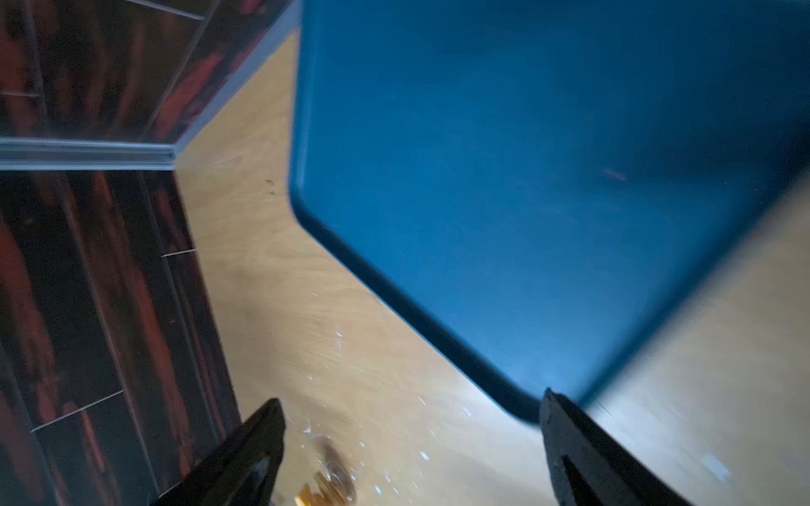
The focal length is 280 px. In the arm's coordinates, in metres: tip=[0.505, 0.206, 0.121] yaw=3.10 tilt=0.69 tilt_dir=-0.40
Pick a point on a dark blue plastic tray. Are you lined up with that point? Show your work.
Dark blue plastic tray: at (541, 157)
Where the gripper would land, going straight down: (518, 304)
Error right in the picture: about 0.006 m
Error up in the picture: about 0.082 m
Picture right, in the arm's axes = (cos(yaw), sin(yaw)) = (cos(3.10), sin(3.10)) = (-0.999, 0.042)
Picture up, in the arm's axes = (-sin(yaw), cos(yaw)) = (-0.042, -0.999)
Move = error right * picture right + error up * picture up = 0.006 * (-0.999, 0.042) + 0.082 * (-0.042, -0.999) = (-0.009, -0.082) m
Goal = tip + move = (0.505, 0.206) + (-0.009, -0.082) = (0.496, 0.124) m
Length of the move = sqrt((-0.009)^2 + (-0.082)^2) = 0.082 m
Lined up (within 0.02 m)? 0.082 >= 0.02, so no
